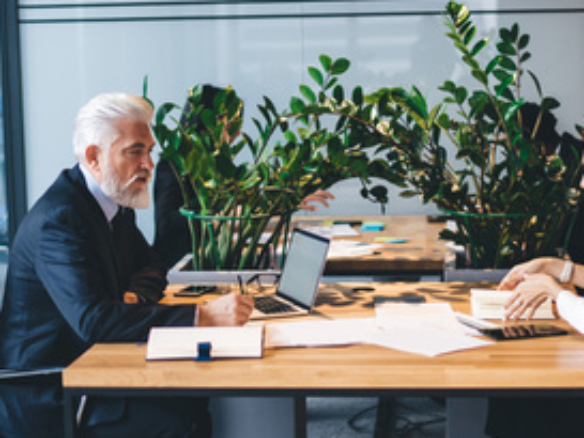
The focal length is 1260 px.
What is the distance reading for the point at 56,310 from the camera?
3.62 meters

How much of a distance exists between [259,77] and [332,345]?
11.1 feet

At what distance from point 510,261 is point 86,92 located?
9.84ft

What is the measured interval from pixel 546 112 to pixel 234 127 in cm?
108

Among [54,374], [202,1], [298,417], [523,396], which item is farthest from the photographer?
[202,1]

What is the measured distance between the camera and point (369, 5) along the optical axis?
243 inches

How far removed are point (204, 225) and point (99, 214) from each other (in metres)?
0.64

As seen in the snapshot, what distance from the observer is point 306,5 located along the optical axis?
6229 mm

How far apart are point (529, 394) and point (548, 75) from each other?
3.51 metres

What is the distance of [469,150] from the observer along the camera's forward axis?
4173 mm

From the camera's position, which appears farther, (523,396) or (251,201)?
(251,201)

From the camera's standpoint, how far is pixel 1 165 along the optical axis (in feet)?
21.4

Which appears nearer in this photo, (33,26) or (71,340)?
(71,340)

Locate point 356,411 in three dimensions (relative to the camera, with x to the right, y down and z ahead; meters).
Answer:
(0.28, 0.84, 5.51)

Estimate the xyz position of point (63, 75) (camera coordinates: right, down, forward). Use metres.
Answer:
(-1.17, -0.73, 6.51)

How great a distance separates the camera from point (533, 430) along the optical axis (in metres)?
3.18

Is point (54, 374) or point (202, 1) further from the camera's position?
point (202, 1)

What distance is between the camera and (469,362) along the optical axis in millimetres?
2934

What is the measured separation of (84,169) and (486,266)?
140 centimetres

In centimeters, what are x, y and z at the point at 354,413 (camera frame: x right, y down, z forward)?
(27, 85, 548)

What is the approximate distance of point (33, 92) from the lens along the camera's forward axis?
655cm

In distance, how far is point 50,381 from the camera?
11.6ft

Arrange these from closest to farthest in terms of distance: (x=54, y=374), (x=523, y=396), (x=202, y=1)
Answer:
(x=523, y=396) → (x=54, y=374) → (x=202, y=1)
